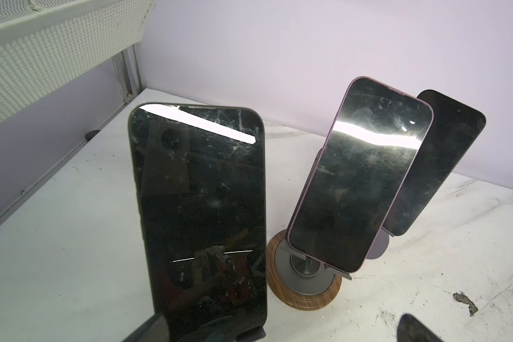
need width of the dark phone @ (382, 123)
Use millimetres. 70 mm.
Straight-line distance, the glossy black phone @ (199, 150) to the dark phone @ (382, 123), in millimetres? 141 mm.
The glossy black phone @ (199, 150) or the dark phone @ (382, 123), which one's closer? The glossy black phone.
